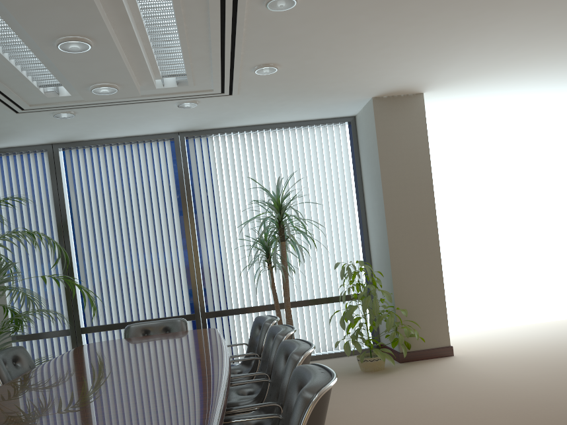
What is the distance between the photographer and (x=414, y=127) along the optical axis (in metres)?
6.77

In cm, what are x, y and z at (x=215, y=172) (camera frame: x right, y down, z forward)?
(-86, -50, 745)

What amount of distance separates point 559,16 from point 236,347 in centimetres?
495

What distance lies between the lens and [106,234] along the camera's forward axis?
7.23 m

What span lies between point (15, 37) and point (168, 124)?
9.37ft

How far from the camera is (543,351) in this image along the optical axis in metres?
6.29

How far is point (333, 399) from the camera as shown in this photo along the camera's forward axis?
5242 millimetres

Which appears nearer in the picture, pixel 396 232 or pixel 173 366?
pixel 173 366

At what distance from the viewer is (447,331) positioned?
661 centimetres

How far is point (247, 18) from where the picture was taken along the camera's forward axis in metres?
4.19

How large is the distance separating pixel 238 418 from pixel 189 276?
471 centimetres

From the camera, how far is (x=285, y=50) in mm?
4917

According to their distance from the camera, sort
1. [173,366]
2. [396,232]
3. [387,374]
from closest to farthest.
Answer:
[173,366] < [387,374] < [396,232]

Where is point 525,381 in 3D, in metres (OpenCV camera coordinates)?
(2.18, 1.52, 5.13)

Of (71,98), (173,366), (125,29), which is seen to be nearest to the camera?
(173,366)

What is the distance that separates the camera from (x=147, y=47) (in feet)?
14.8

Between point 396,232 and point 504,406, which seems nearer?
point 504,406

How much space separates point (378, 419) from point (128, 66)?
331 centimetres

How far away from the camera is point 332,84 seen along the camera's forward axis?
6064mm

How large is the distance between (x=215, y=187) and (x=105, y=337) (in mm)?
2320

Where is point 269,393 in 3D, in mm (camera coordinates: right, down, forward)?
(-88, 1118, 3507)

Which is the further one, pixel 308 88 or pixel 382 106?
pixel 382 106

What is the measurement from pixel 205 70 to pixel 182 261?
2.86m
